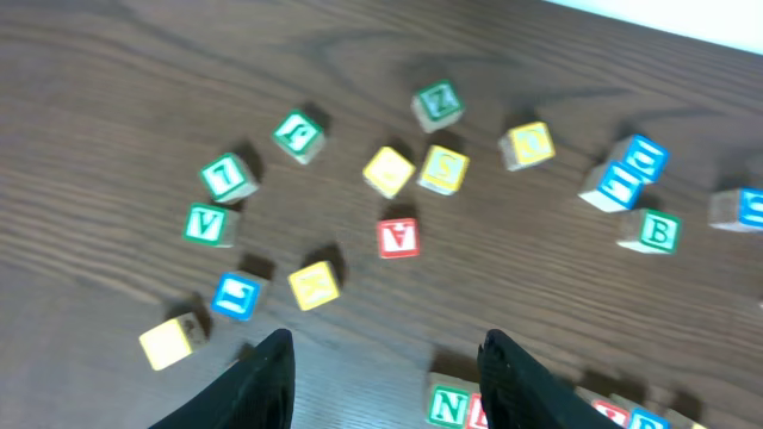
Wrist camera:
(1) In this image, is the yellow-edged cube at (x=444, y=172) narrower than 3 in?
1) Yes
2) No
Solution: 1
